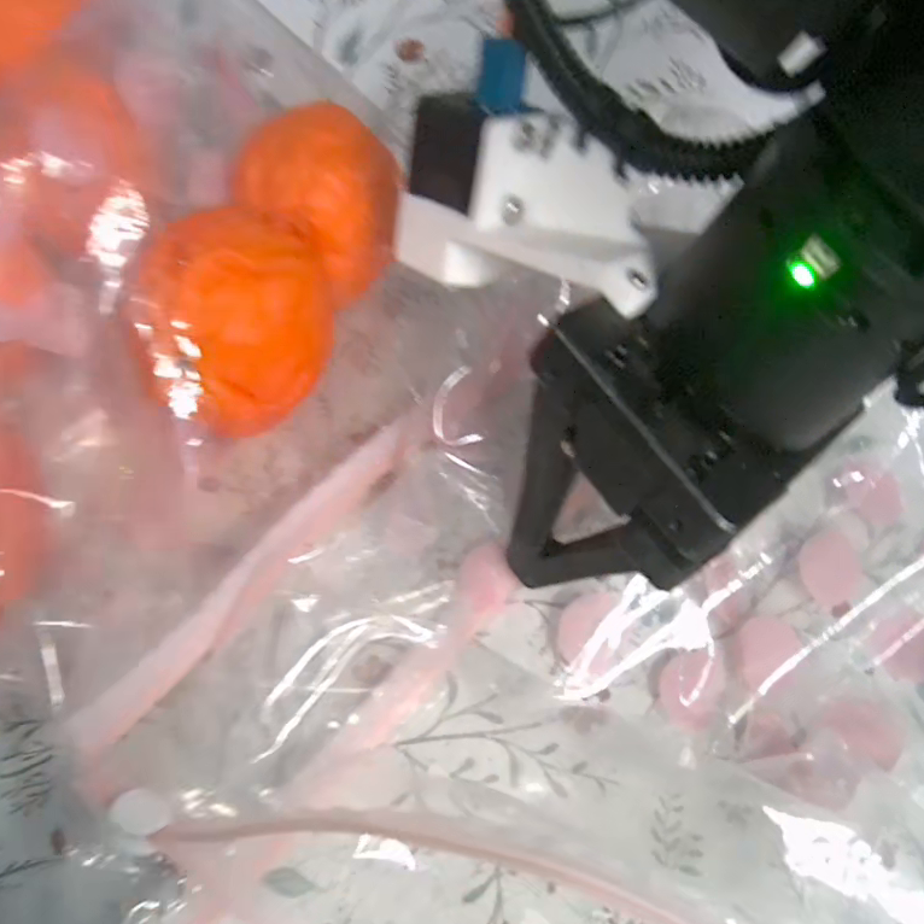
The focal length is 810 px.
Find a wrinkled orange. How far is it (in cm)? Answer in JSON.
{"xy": [229, 291], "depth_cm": 26.9}
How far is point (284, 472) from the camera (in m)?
0.319
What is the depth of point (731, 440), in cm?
20.3
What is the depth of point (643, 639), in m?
0.296
